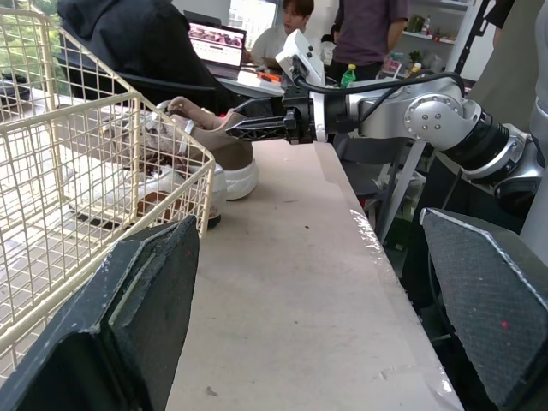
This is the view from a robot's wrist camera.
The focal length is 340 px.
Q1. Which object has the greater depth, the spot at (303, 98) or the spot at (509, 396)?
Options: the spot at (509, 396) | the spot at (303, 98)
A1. the spot at (303, 98)

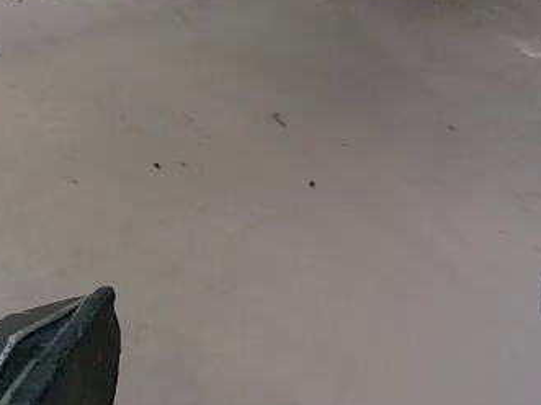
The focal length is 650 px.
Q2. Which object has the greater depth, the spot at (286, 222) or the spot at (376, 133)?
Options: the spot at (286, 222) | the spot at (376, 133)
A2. the spot at (376, 133)

